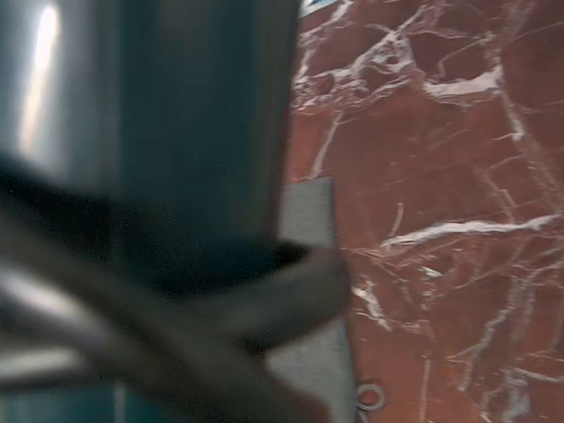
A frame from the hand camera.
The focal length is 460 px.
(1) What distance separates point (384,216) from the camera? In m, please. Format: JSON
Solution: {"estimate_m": 0.48}
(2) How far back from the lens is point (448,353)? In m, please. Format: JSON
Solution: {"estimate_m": 0.41}
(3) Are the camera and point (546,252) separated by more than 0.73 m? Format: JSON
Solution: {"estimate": false}
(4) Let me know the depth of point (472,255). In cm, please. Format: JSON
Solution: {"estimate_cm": 45}
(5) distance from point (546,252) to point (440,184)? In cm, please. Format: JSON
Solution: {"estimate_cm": 10}
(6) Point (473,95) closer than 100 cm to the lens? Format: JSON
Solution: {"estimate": true}
